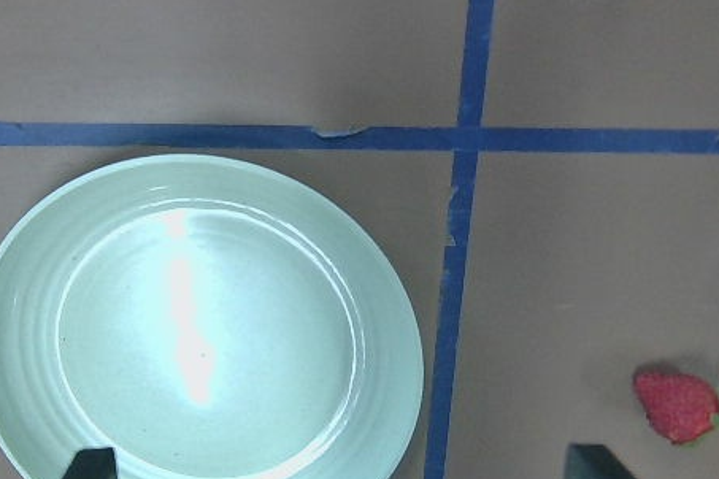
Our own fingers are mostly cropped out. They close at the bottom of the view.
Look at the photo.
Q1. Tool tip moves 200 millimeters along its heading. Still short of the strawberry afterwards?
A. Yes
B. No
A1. B

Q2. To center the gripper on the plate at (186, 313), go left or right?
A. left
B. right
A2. A

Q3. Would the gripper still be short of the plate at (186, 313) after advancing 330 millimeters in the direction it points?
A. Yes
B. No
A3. B

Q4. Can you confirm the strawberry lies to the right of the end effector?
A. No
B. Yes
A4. B

